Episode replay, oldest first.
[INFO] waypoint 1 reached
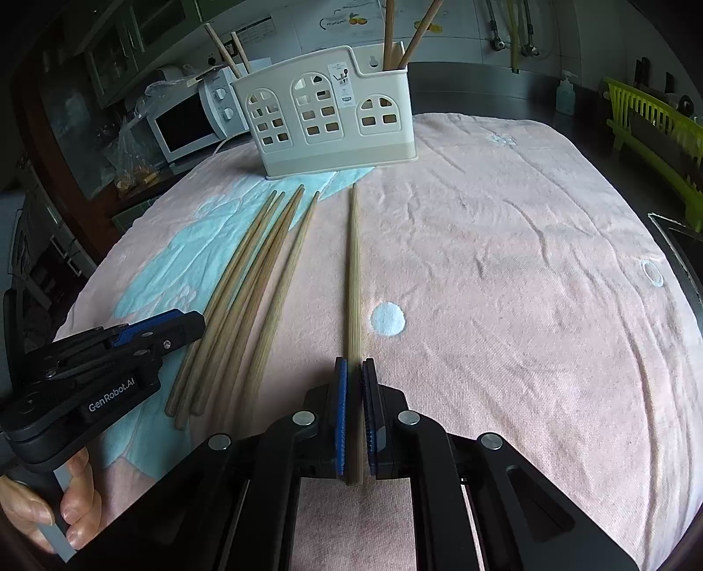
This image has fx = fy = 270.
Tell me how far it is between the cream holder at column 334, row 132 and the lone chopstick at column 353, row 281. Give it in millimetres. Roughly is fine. approx. 193 mm
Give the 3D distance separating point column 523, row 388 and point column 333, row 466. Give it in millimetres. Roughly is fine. approx. 94 mm
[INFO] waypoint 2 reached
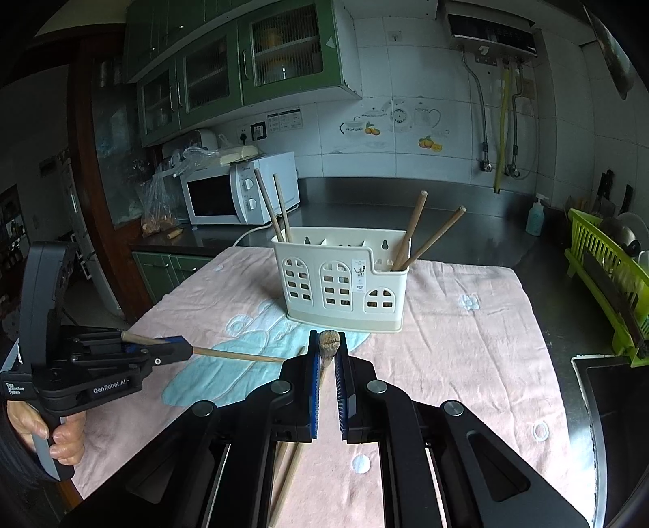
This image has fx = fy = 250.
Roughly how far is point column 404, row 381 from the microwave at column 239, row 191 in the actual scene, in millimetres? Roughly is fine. approx. 811 mm
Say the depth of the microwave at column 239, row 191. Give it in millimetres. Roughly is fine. approx. 835 mm
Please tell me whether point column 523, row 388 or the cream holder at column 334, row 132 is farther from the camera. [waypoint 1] the cream holder at column 334, row 132
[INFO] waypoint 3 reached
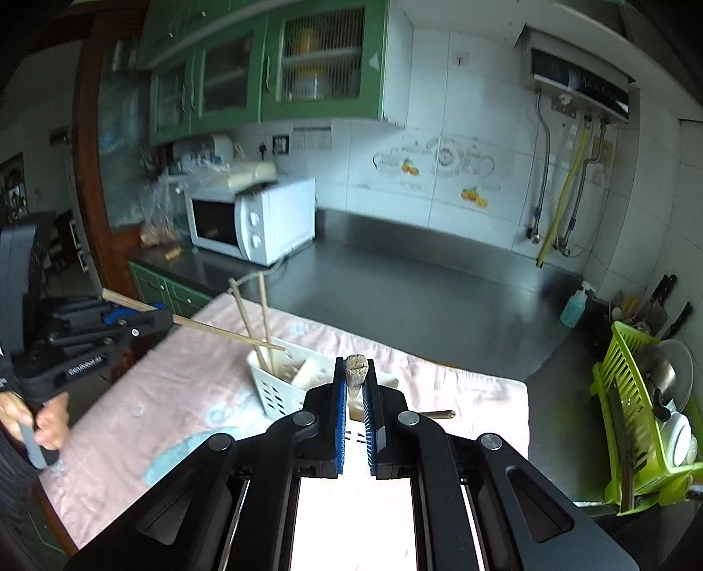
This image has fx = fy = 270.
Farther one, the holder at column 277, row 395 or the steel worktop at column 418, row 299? the steel worktop
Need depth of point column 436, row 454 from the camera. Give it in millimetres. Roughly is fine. approx. 62 mm
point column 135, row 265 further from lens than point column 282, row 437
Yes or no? yes
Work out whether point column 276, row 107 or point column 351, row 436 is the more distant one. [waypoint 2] point column 276, row 107
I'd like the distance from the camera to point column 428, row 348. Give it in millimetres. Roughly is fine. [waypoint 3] approx. 599 mm
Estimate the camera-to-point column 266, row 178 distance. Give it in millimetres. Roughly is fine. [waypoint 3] approx. 959 mm
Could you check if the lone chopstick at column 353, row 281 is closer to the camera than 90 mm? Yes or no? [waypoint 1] no
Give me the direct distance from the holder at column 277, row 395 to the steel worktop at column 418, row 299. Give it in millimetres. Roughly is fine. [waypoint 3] approx. 532 mm
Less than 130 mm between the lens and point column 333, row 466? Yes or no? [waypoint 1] yes
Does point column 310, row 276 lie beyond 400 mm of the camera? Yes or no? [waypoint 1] no
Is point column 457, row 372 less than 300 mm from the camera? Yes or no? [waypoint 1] yes
